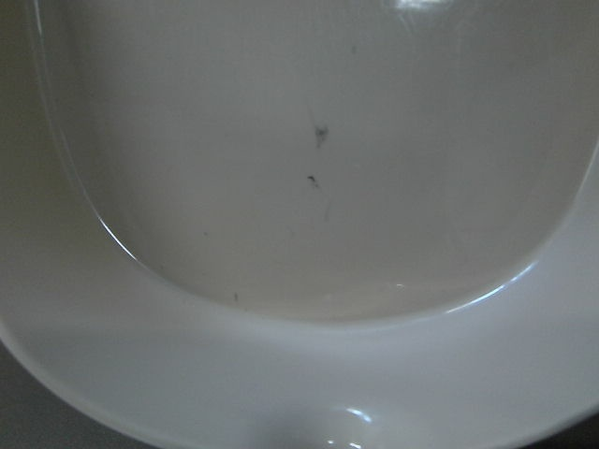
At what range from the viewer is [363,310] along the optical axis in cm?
15.3

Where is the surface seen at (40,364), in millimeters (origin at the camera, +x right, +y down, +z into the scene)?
(-72, 38, 120)

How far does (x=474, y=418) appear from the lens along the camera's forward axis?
4.50 inches

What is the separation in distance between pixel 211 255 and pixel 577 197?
13.1 centimetres

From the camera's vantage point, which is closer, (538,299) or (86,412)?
(86,412)

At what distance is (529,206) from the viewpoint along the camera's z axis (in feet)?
0.510

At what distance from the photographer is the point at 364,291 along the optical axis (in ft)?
0.502

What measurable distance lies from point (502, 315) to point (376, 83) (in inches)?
3.46

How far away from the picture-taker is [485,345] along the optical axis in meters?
0.139

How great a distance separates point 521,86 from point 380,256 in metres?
0.075

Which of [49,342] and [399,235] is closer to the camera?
[49,342]

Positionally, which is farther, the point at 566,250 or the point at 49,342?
the point at 566,250

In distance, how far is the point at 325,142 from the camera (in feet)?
0.467

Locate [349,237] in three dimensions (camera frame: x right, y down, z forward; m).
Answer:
(0.017, 0.003, 0.149)

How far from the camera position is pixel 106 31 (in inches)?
5.35

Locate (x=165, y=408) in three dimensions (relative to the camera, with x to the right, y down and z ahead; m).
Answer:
(-0.036, 0.049, 0.118)

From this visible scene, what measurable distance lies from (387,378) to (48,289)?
0.357 feet

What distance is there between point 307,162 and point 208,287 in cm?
5.5

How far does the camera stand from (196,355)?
0.445 ft

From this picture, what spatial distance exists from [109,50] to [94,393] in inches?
4.05

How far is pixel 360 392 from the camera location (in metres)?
0.126
